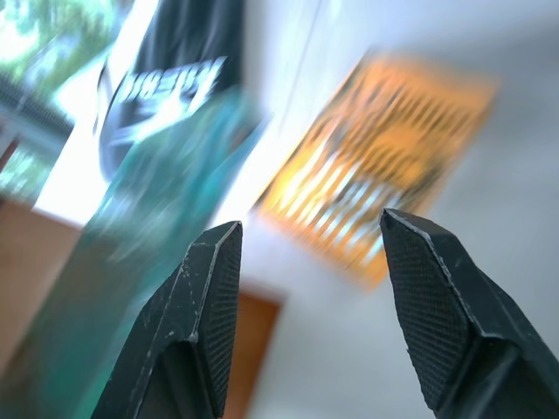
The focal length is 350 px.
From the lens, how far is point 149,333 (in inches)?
2.44

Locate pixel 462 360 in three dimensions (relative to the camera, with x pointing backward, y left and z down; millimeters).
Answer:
(-61, -33, 27)

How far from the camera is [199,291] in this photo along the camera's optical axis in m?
0.07

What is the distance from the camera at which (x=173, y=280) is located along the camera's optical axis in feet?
0.23

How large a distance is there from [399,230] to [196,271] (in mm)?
53

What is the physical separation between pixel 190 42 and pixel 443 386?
21.08 inches

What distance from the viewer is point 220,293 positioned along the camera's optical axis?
0.242ft

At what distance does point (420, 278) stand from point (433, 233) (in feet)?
0.04

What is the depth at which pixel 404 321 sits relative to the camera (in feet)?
0.28

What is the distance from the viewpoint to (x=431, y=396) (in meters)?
0.07

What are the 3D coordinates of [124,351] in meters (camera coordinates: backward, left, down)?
(-0.060, 0.028, 0.025)

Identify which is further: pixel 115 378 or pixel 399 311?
pixel 399 311

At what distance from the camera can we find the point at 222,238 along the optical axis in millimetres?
83

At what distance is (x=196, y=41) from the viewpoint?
1.614ft

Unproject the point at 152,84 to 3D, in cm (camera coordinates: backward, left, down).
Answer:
(-49.8, 18.5, -18.5)

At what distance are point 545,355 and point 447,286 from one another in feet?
0.06

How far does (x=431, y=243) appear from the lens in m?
0.07

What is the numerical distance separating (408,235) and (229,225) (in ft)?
0.15
